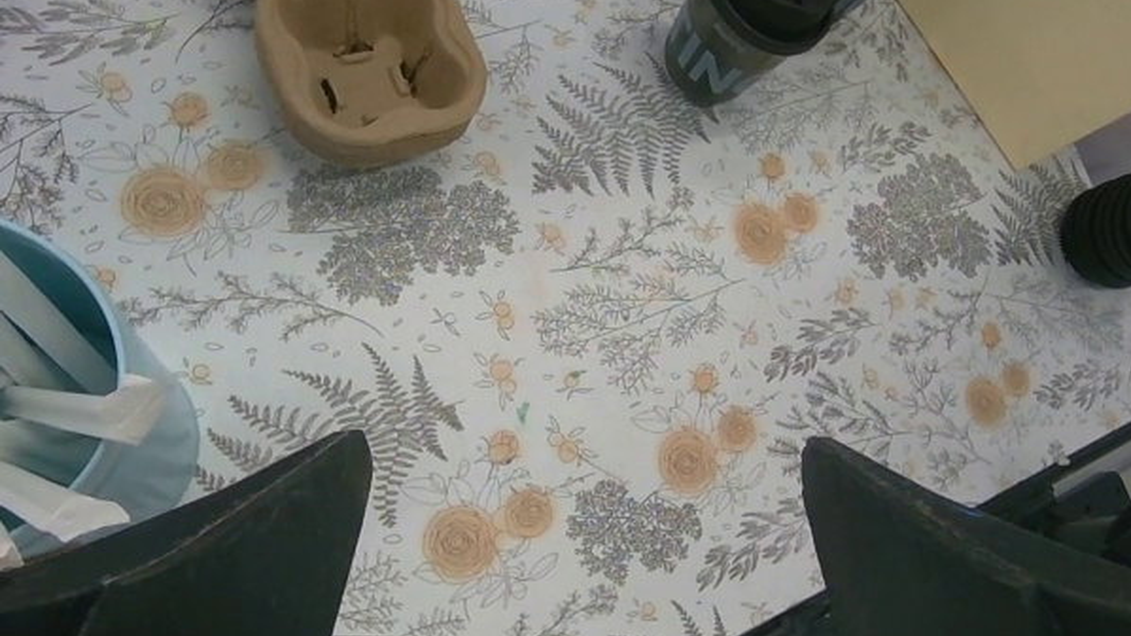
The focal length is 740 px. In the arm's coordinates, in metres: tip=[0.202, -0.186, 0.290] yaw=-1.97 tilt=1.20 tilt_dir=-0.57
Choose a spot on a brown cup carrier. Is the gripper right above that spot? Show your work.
Brown cup carrier: at (371, 61)
Where the gripper would land: (392, 531)
Gap right in the picture ≈ -0.037 m
Gap up in the picture ≈ 0.257 m
Picture right, in the arm's axes = (cos(yaw), sin(yaw)) = (cos(-1.97), sin(-1.97)) = (-0.389, -0.921)
Picture up, in the arm's axes = (-sin(yaw), cos(yaw)) = (0.921, -0.389)
Move = gap right × picture right + gap up × picture up = -0.037 × (-0.389, -0.921) + 0.257 × (0.921, -0.389) = (0.251, -0.066) m
New position = tip + move = (0.202, -0.186) + (0.251, -0.066) = (0.453, -0.252) m
Distance to move = √(0.251² + (-0.066)²) = 0.260 m
Lined up (within 0.02 m)? 0.260 ≥ 0.02, so no
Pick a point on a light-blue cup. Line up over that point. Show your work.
Light-blue cup: at (144, 477)
Where the gripper would land: (392, 531)
Gap right in the picture ≈ -0.106 m
Gap up in the picture ≈ 0.012 m
Picture right, in the arm's axes = (cos(yaw), sin(yaw)) = (cos(-1.97), sin(-1.97)) = (-0.389, -0.921)
Picture up, in the arm's axes = (-sin(yaw), cos(yaw)) = (0.921, -0.389)
Move = gap right × picture right + gap up × picture up = -0.106 × (-0.389, -0.921) + 0.012 × (0.921, -0.389) = (0.052, 0.093) m
New position = tip + move = (0.202, -0.186) + (0.052, 0.093) = (0.254, -0.093) m
Distance to move = √(0.052² + 0.093²) = 0.107 m
Lined up before the move (within 0.02 m)? 0.107 ≥ 0.02, so no
